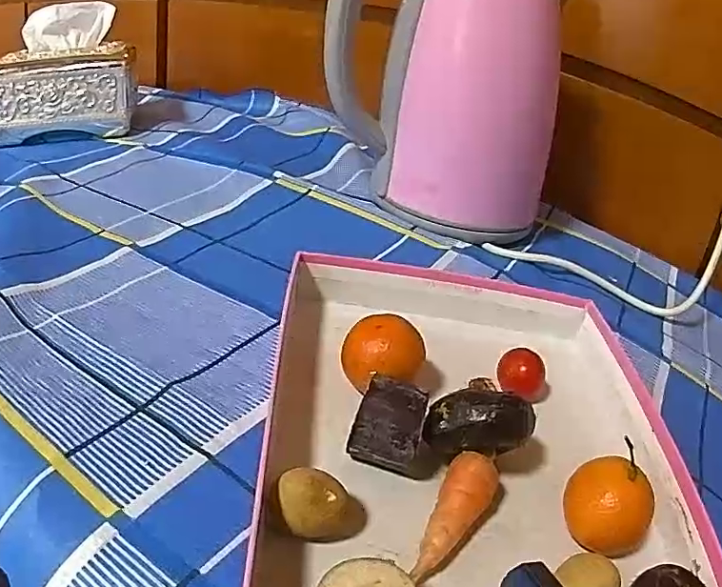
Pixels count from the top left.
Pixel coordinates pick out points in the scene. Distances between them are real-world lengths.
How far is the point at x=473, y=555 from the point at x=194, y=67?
764 mm.
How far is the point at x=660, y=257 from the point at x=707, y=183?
95 mm.
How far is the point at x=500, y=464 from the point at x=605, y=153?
420 mm.
